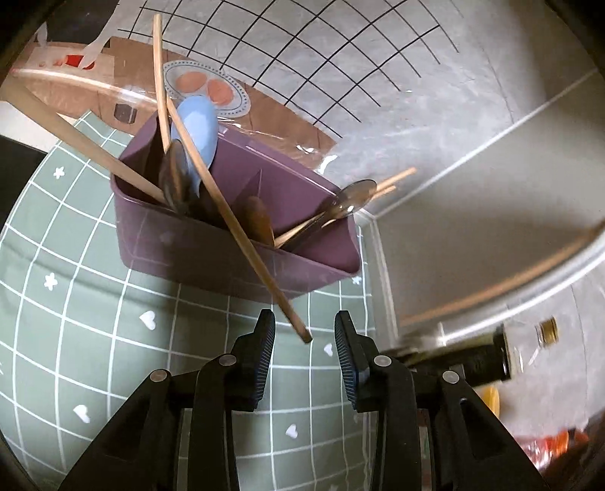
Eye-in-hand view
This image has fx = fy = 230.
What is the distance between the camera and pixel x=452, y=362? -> 0.223 metres.
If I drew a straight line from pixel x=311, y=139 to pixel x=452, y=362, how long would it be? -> 0.322 metres.
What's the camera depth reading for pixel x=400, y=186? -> 0.313 metres.
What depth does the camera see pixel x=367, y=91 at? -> 0.194 metres.
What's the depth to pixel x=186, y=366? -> 0.160 metres.
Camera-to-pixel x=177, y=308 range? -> 0.177 metres.
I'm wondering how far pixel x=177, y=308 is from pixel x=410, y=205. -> 0.332 metres.
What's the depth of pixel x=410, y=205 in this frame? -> 0.323 metres.
